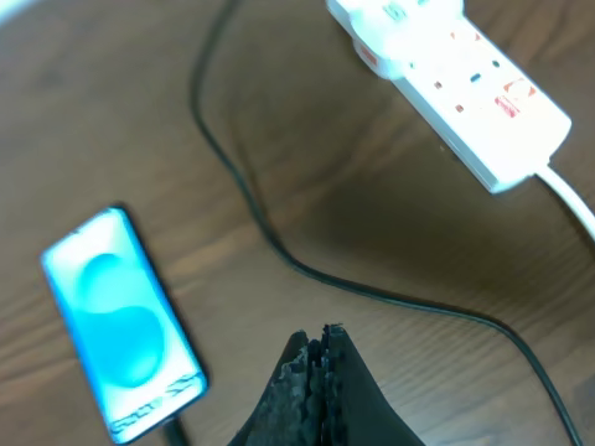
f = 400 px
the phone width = 7.3 cm
